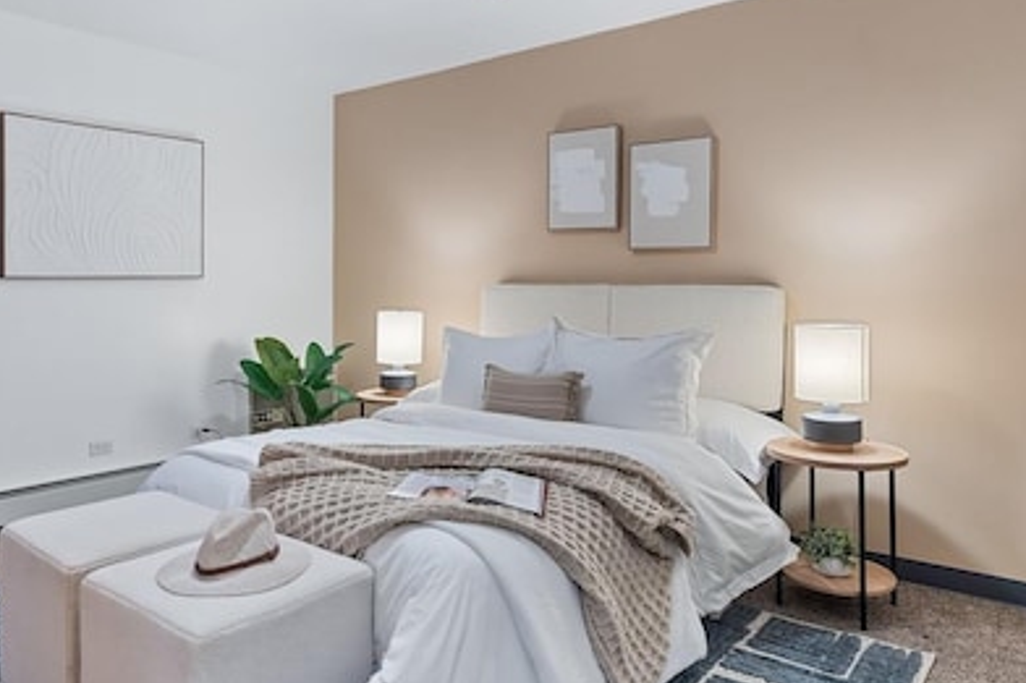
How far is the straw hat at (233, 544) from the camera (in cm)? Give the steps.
Opposite edges: (155, 576), (310, 552)
Physical size ≈ 38.5 cm
Size in pixels = √((310 - 155)² + (576 - 552)²) = 157 px
Focal length ≈ 800 px
Depth = focal length × physical size / size in pixels = 800 × 38.5 / 157 = 196.2 cm
